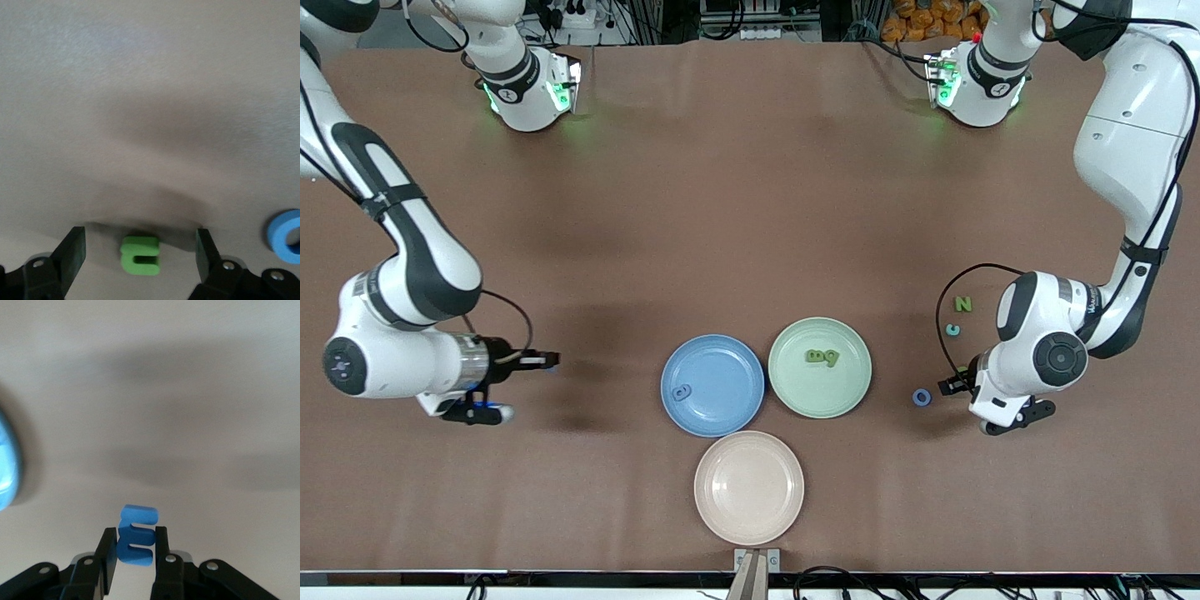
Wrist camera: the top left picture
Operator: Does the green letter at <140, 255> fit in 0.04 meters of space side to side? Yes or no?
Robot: yes
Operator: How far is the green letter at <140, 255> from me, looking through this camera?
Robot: 15.1 centimeters
